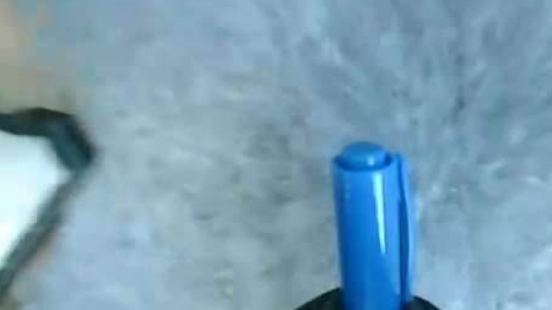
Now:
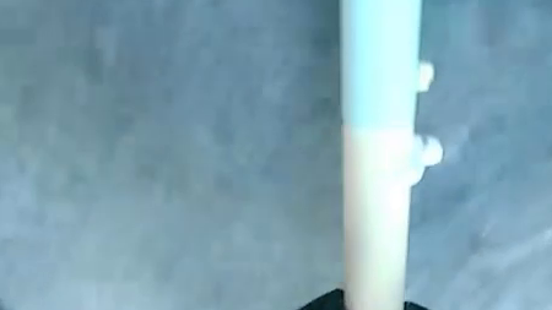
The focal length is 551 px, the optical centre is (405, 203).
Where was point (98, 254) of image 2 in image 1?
out of view
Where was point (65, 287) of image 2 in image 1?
out of view
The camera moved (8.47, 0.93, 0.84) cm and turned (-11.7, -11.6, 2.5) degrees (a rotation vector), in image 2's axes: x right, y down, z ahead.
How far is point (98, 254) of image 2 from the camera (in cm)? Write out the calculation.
Same point in image 1: out of view, so can't triangulate
Estimated depth ~ 16.0 cm
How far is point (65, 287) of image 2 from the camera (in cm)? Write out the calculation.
Same point in image 1: out of view, so can't triangulate
Estimated depth ~ 17.5 cm
